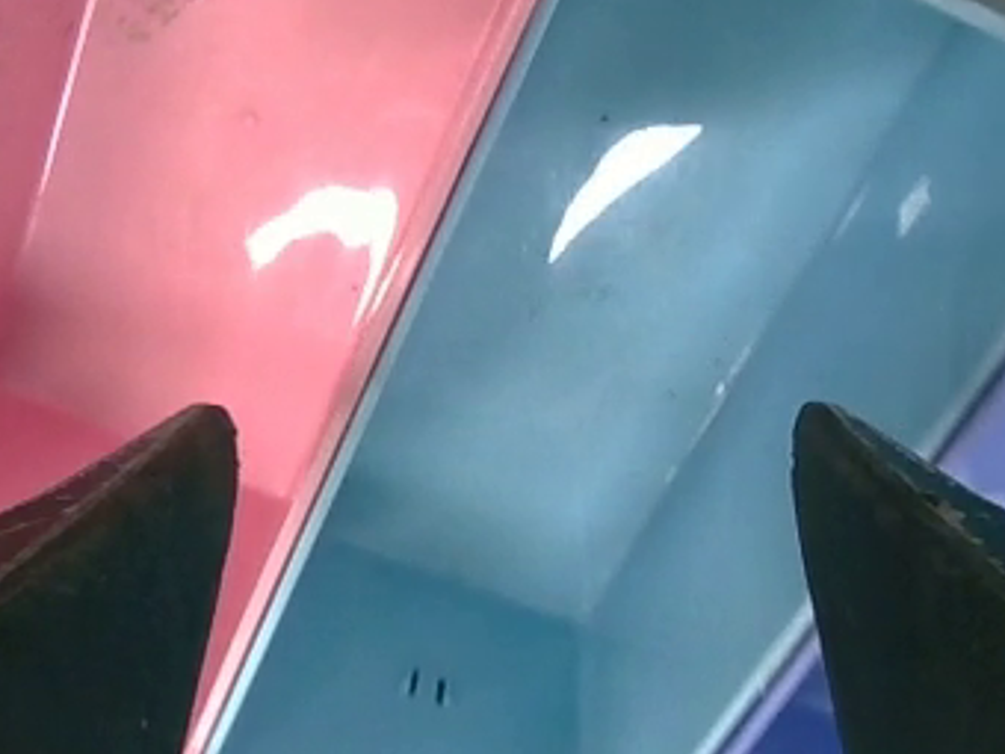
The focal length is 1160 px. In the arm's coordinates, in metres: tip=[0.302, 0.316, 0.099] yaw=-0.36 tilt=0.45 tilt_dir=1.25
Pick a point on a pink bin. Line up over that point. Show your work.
Pink bin: at (99, 87)
Going straight down, the gripper lands at: (523, 203)
Error right in the image: about -0.080 m
Error up in the image: about 0.020 m
Image right, in the arm's axes = (cos(yaw), sin(yaw)) = (cos(-0.36), sin(-0.36)) = (0.936, -0.352)
Image up, in the arm's axes = (-sin(yaw), cos(yaw)) = (0.352, 0.936)
Move = error right * image right + error up * image up = -0.080 * (0.936, -0.352) + 0.020 * (0.352, 0.936) = (-0.068, 0.047) m
New position = tip + move = (0.302, 0.316) + (-0.068, 0.047) = (0.234, 0.363) m
Length of the move = sqrt((-0.068)^2 + 0.047^2) = 0.083 m
Lined up before moving (within 0.02 m)? 0.083 >= 0.02, so no
